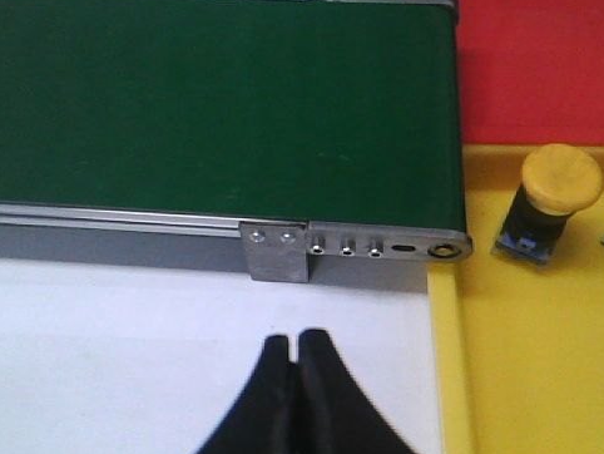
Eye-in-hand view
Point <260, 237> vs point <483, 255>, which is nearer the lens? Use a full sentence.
Of point <260, 237> and point <483, 255>, the lower depth value goes to point <260, 237>.
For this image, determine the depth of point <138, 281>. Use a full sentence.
The distance from the camera to point <138, 281> is 14.3 in.
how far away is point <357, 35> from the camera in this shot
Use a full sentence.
Point <357, 35> lies at roughly 13.9 in from the camera.
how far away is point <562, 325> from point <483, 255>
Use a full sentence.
The actual distance between point <483, 255> and point <562, 325> is close to 2.2 in.
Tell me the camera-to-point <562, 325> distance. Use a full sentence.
Point <562, 325> is at a depth of 13.6 in.
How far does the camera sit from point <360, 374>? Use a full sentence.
Measured from the camera, point <360, 374> is 13.3 in away.
